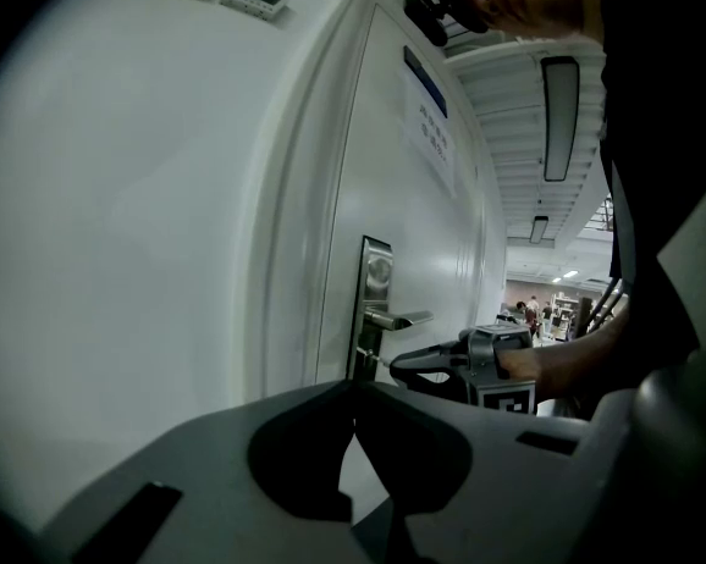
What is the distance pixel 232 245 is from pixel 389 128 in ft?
1.208

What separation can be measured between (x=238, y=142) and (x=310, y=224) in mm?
113

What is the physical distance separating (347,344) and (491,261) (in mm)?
1649

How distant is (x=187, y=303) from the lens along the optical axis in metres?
0.119

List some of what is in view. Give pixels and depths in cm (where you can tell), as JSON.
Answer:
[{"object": "notice", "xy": [430, 105]}, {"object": "door", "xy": [409, 232], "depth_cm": 38.0}]

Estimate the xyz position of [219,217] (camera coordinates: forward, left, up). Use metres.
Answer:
(0.131, 0.112, 0.056)

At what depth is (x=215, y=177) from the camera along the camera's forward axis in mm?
124

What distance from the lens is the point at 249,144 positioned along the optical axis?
137 millimetres

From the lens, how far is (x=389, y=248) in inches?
12.64

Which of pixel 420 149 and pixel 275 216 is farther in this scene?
pixel 420 149

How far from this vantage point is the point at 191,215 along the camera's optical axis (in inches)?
4.58

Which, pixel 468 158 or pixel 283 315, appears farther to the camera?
pixel 468 158

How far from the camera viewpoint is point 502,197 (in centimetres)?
213.5

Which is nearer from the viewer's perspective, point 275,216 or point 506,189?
point 275,216

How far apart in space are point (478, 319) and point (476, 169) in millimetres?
969

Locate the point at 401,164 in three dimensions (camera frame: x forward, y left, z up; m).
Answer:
(0.344, -0.101, 0.246)

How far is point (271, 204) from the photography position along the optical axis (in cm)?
15.9

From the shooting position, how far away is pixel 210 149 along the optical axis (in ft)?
0.380
